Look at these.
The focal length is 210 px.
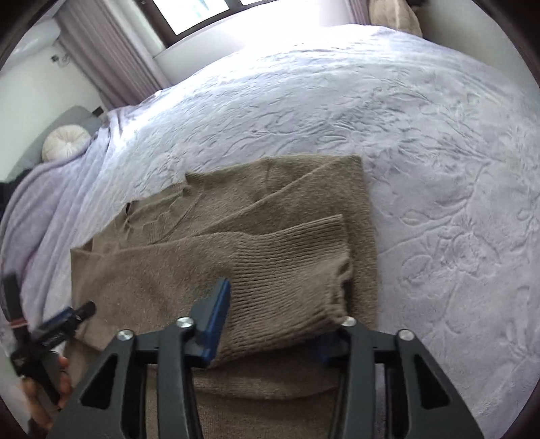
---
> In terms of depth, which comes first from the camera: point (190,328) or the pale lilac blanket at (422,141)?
It looks like point (190,328) is nearer.
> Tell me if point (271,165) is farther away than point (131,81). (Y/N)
N
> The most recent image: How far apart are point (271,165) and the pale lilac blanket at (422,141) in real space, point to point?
Roughly 14.2 cm.
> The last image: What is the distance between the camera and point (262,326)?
The depth is 10.0 cm.
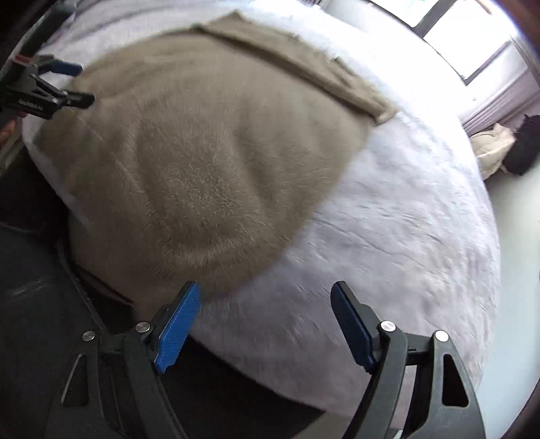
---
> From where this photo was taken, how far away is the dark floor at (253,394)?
I'd say 10.9 cm.
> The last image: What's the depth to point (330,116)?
Approximately 20.9 cm.
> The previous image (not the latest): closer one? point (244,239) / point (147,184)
Looks like point (244,239).
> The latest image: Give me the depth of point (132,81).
Somewhere near 15.2 cm.
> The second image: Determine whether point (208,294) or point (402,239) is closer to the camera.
Point (208,294) is closer to the camera.
